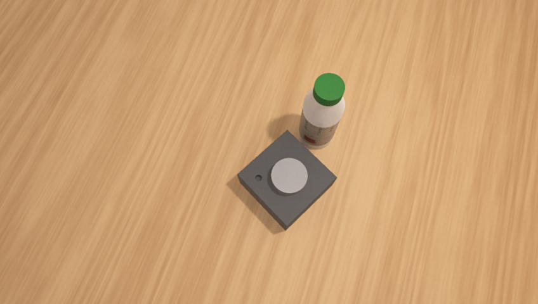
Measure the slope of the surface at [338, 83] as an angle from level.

about 0°

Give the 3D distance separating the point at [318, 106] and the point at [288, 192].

about 3.8 inches

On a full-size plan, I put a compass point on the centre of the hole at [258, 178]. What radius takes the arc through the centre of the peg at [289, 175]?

about 1.3 inches

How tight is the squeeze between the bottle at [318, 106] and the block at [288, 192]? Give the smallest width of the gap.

about 0.5 inches

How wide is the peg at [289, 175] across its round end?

about 1.6 inches

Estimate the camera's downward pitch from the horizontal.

about 71°

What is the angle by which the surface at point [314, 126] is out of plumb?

about 0°

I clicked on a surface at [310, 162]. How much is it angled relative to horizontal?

about 0°

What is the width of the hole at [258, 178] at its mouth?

about 0.3 inches

